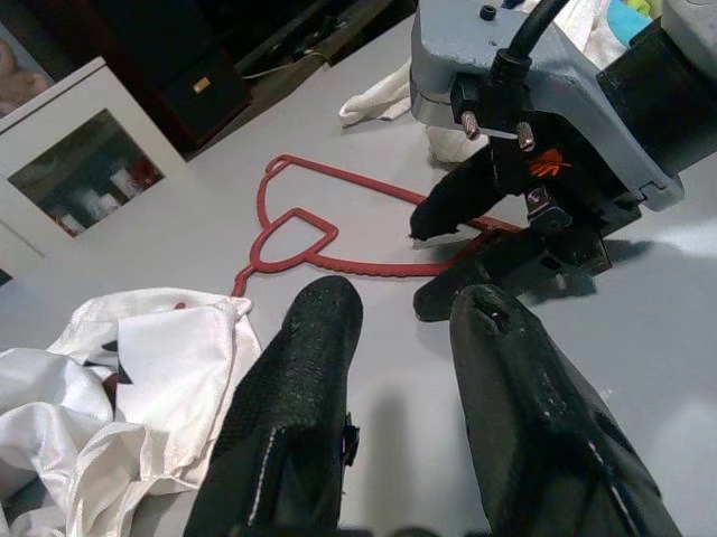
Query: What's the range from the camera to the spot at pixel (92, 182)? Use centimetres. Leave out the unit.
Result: 103.8
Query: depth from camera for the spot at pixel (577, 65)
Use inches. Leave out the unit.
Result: 5.7
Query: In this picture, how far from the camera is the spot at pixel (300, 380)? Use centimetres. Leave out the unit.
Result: 6.5
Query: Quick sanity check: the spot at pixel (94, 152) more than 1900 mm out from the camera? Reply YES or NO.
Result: NO.
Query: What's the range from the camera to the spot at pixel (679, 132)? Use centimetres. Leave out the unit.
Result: 14.1
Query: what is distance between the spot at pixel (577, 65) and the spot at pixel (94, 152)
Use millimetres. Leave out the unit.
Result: 1119
